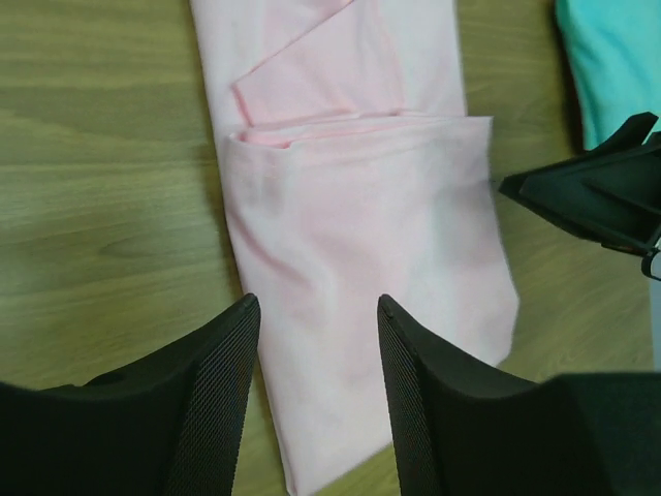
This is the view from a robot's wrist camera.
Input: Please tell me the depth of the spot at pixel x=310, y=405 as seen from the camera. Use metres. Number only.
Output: 0.27
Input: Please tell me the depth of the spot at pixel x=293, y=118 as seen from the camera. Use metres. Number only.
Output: 0.27
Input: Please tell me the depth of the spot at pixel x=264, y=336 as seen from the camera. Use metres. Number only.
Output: 0.25
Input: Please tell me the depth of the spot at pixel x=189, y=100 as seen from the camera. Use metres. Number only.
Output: 0.23
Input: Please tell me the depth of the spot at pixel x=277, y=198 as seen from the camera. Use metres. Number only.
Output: 0.25
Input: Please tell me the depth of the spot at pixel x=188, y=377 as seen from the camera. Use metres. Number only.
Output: 0.08
